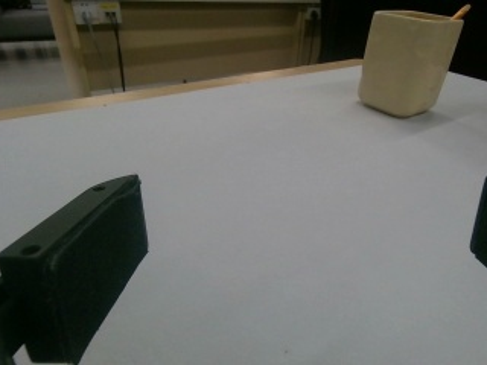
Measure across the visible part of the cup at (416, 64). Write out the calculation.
Actual size ≈ 9.7 cm
Endpoints: (365, 52), (445, 72)
Apparent size = √((445 - 365)² + (72 - 52)²) = 82 px
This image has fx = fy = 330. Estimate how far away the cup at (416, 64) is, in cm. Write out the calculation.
Distance = focal length · actual size / apparent size = 330 · 9.7 / 82 = 39.0 cm
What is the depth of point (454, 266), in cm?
20.5
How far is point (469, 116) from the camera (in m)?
0.434
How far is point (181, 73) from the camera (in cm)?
164.7
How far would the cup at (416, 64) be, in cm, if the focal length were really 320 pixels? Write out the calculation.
Distance = focal length · actual size / apparent size = 320 · 9.7 / 82 = 37.9 cm
